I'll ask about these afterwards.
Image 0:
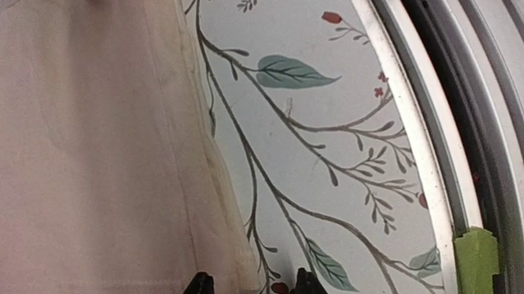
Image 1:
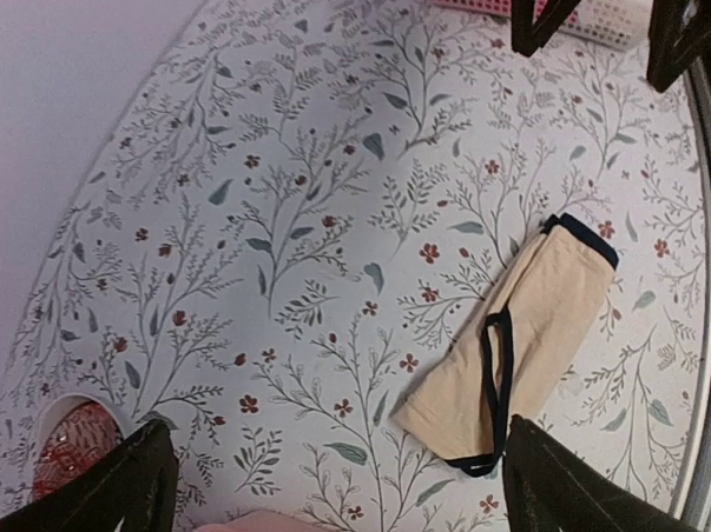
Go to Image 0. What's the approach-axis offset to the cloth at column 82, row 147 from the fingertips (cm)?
The fingertips would come level with the cloth at column 82, row 147 after a forward move of 5.6 cm.

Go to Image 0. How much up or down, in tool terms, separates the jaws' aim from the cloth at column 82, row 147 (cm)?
The up/down offset of the cloth at column 82, row 147 from the tool axis, in the tool frame, is 2.3 cm up.

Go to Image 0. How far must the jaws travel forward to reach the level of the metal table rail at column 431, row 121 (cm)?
Along where the gripper points, the separation between its tips and the metal table rail at column 431, row 121 is 5.4 cm.

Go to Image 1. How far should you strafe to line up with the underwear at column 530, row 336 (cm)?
The lateral shift required before the jaws line up with the underwear at column 530, row 336 is 14.5 cm to the right.

